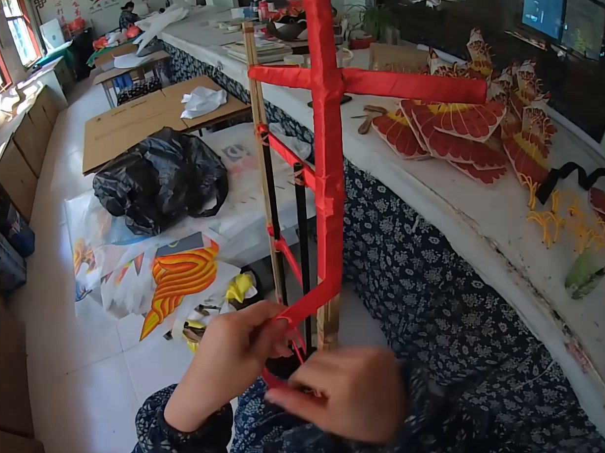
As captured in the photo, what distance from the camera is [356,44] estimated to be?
58.03 inches

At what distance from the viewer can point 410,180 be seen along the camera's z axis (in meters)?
0.716

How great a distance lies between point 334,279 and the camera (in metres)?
0.313

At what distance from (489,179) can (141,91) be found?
8.420 feet

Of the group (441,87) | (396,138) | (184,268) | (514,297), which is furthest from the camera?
(184,268)

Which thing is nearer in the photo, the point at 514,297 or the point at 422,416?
the point at 422,416

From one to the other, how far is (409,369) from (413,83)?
239 millimetres

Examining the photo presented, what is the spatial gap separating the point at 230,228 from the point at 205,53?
1.370 metres

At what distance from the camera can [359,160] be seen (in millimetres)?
850

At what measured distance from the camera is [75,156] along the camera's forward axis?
324.8cm

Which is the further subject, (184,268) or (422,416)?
(184,268)

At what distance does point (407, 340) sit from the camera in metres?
0.958

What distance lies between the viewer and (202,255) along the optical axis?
2.790ft

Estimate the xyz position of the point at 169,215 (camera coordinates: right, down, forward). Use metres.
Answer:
(-0.400, -0.035, 0.859)

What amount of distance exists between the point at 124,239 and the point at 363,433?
861 millimetres

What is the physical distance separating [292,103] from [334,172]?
2.777ft

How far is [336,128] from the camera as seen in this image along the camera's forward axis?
231 millimetres

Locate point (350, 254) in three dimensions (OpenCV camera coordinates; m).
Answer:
(0.187, 0.108, 1.158)

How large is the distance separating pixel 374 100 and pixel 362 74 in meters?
0.845

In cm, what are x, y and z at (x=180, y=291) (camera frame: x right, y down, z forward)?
(-37.4, 20.3, 87.3)

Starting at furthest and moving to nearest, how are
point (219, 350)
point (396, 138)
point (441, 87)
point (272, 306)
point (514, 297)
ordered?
point (396, 138), point (514, 297), point (272, 306), point (219, 350), point (441, 87)

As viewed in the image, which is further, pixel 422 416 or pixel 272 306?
pixel 272 306

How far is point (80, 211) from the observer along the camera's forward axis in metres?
0.929
